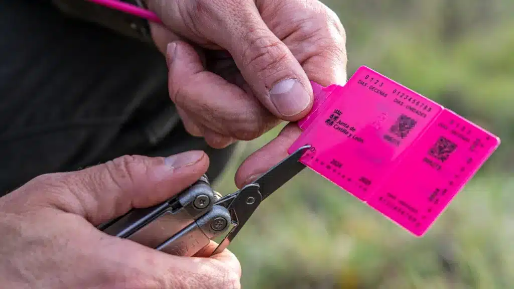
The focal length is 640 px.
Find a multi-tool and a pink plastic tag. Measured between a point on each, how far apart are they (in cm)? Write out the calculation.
Multi-tool: at (202, 213), depth ~ 31.0 cm
Pink plastic tag: at (392, 148), depth ~ 29.7 cm
Gap in the image plane ~ 9.5 cm
Depth gap = 31.0 - 29.7 = 1.3 cm
Distance = sqrt(gap in the image plane**2 + depth gap**2) = sqrt(9.5**2 + 1.3**2) = 9.6 cm
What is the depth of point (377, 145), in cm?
30.0
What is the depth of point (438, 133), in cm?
29.1
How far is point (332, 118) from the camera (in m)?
0.316
